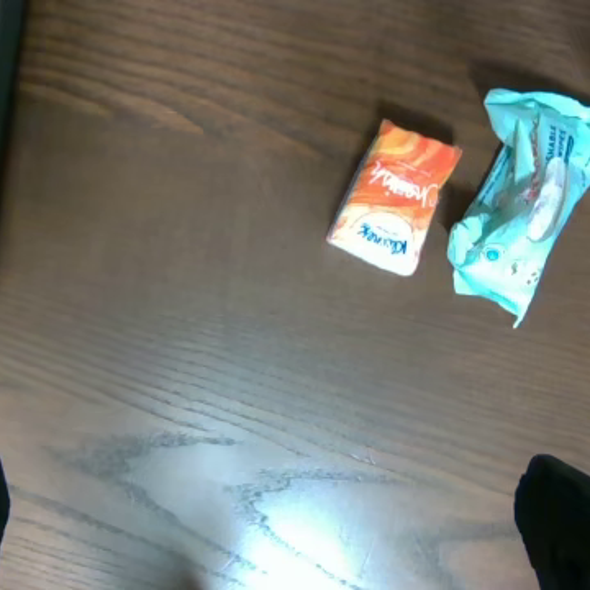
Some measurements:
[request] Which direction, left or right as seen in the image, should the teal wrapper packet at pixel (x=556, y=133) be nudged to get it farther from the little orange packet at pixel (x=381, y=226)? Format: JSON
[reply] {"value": "right"}
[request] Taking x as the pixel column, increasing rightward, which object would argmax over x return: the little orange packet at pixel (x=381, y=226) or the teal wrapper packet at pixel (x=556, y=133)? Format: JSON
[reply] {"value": "the teal wrapper packet"}
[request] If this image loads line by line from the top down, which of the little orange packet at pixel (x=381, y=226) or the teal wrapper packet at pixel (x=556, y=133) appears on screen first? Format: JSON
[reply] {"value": "the teal wrapper packet"}
